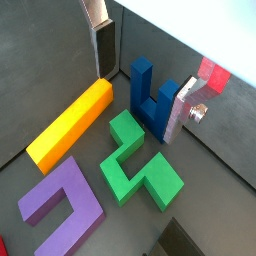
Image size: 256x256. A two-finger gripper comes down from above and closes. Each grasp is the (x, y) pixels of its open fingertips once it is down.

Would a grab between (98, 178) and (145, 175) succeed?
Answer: No

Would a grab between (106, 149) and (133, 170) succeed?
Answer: Yes

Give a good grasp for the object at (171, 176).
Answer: [[104, 193], [127, 172]]

